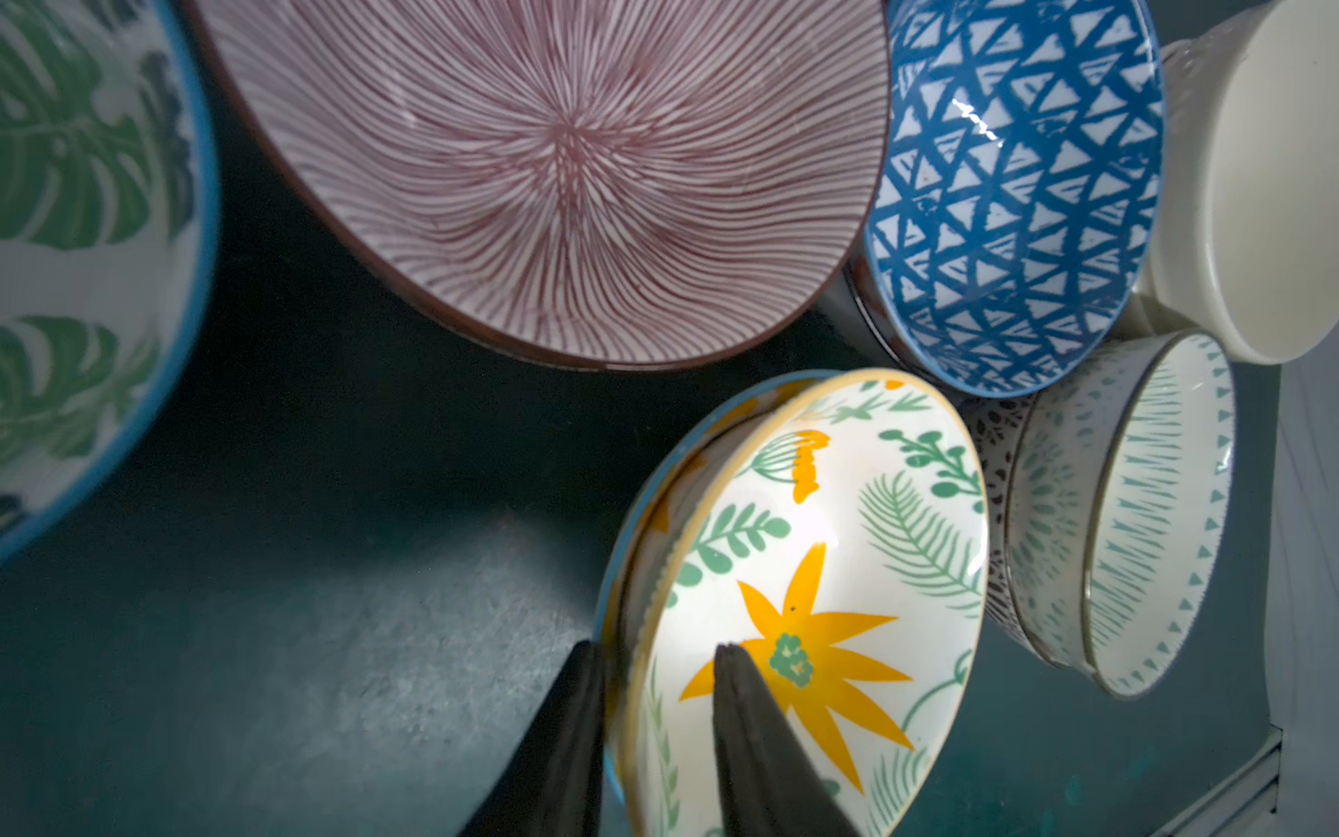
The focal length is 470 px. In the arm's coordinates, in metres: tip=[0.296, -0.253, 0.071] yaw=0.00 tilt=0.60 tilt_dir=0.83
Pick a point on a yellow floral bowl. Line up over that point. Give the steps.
Yellow floral bowl: pixel (825, 565)
Going straight down, the gripper lands at: (583, 564)
Error right in the image: about 0.069 m
Error up in the image: about 0.000 m
Image right, in the arm's axes = (cos(yaw), sin(yaw)) = (cos(0.00), sin(0.00)) = (1.000, 0.000)
Image up, in the arm's axes = (-sin(yaw), cos(yaw)) = (0.000, 1.000)
Move = error right * image right + error up * image up = 0.069 * (1.000, 0.000) + 0.000 * (0.000, 1.000) = (0.069, 0.000) m
Goal = tip + move = (0.296, -0.253) + (0.069, 0.000) = (0.365, -0.253) m
Distance to move = sqrt(0.069^2 + 0.000^2) = 0.069 m
Lined up to begin with (within 0.02 m)? 0.069 >= 0.02, so no
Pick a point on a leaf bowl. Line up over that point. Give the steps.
Leaf bowl: pixel (109, 178)
Going straight down, the gripper lands at: (583, 564)
Error right in the image: about -0.099 m
Error up in the image: about 0.093 m
Image right, in the arm's axes = (cos(yaw), sin(yaw)) = (cos(0.00), sin(0.00)) = (1.000, 0.000)
Image up, in the arm's axes = (-sin(yaw), cos(yaw)) = (0.000, 1.000)
Move = error right * image right + error up * image up = -0.099 * (1.000, 0.000) + 0.093 * (0.000, 1.000) = (-0.099, 0.093) m
Goal = tip + move = (0.296, -0.253) + (-0.099, 0.093) = (0.197, -0.160) m
Distance to move = sqrt((-0.099)^2 + 0.093^2) = 0.136 m
Lined up to begin with (within 0.02 m)? 0.136 >= 0.02, so no
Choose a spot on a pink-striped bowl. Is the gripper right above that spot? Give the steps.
Pink-striped bowl: pixel (597, 176)
Going straight down, the gripper lands at: (583, 564)
Error right in the image: about -0.003 m
Error up in the image: about 0.104 m
Image right, in the arm's axes = (cos(yaw), sin(yaw)) = (cos(0.00), sin(0.00)) = (1.000, 0.000)
Image up, in the arm's axes = (-sin(yaw), cos(yaw)) = (0.000, 1.000)
Move = error right * image right + error up * image up = -0.003 * (1.000, 0.000) + 0.104 * (0.000, 1.000) = (-0.003, 0.104) m
Goal = tip + move = (0.296, -0.253) + (-0.003, 0.104) = (0.293, -0.149) m
Distance to move = sqrt((-0.003)^2 + 0.104^2) = 0.104 m
Lined up (within 0.02 m)? 0.104 >= 0.02, so no
